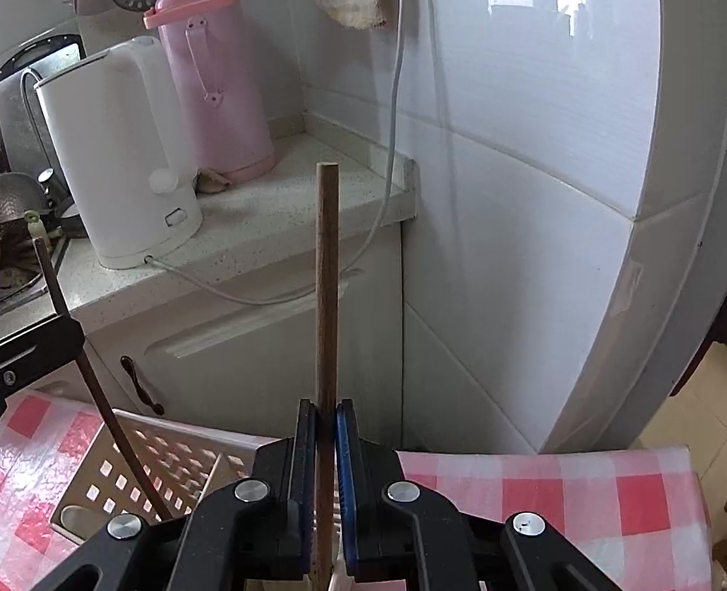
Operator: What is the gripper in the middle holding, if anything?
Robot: It is holding an upright brown wooden stick that looks like a chopstick.
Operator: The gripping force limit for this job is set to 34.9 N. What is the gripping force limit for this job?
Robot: 34.9 N
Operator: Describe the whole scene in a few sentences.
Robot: A black gripper works over a table with a red and white checked cloth, where a light plastic holder with holes in its sides stands. Behind it is a kitchen counter with a white electric kettle and a pink flask, above pale cabinet doors. White tiles cover the wall on the right, and part of another black gripper shows at the left edge.
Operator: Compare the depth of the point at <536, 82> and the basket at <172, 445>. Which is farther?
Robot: the point at <536, 82>
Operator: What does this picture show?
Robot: It shows a black gripper closed around a wooden stick in a kitchen, with a kettle and a pink flask on the counter behind.
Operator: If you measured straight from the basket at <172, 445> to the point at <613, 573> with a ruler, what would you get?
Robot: 33.8 centimetres
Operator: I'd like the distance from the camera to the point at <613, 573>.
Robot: 21.4 centimetres
